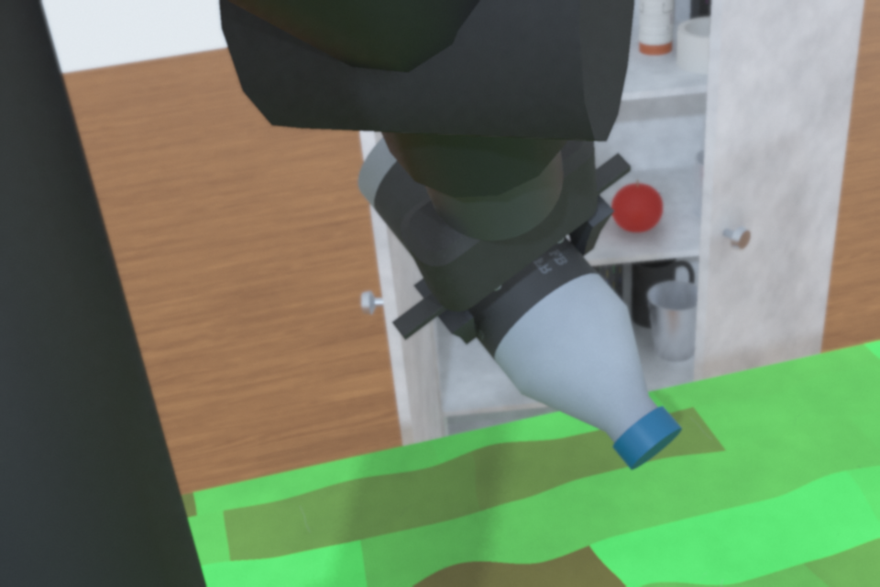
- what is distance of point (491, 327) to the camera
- 0.483 m
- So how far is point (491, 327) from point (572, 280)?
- 0.044 m
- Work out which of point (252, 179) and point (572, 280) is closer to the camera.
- point (572, 280)
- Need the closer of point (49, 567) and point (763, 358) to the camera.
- point (49, 567)
